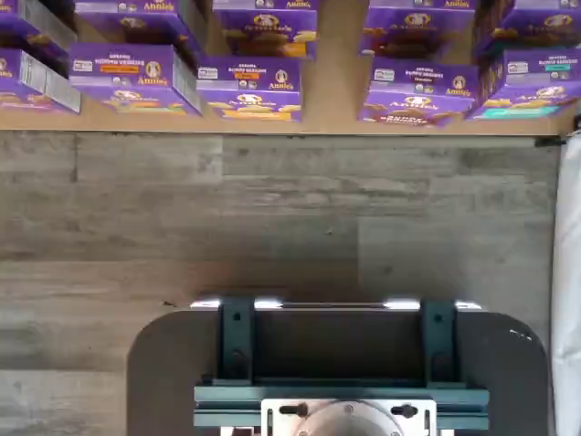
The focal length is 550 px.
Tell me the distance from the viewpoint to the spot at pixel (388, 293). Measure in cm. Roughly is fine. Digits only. 100
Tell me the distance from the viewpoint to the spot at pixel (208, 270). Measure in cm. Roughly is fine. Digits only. 101
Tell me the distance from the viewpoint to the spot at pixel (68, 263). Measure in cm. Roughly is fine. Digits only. 102
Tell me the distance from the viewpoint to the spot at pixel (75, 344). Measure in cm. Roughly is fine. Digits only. 102
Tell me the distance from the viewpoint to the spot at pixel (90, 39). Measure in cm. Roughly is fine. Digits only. 93
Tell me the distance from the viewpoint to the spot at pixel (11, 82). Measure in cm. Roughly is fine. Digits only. 76
